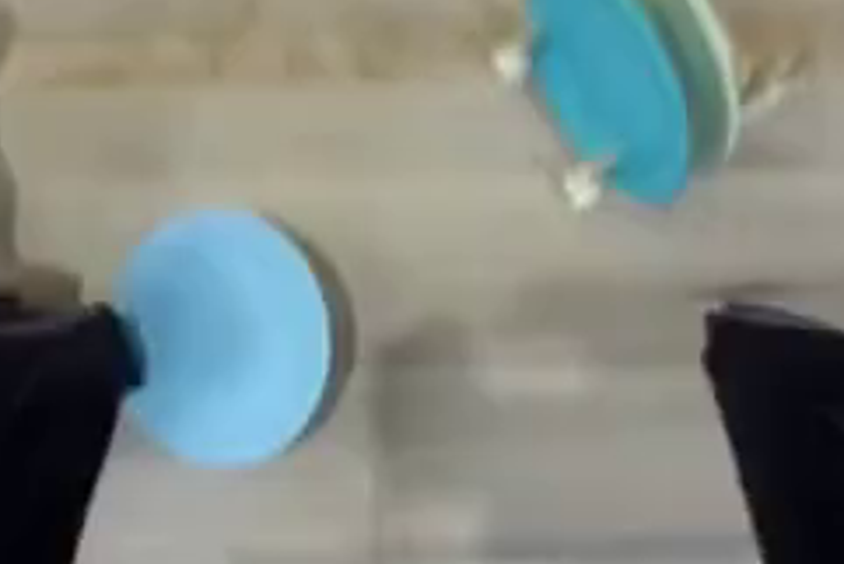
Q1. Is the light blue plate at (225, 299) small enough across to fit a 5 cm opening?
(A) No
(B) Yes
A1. A

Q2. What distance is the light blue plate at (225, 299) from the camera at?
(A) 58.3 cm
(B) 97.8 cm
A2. A

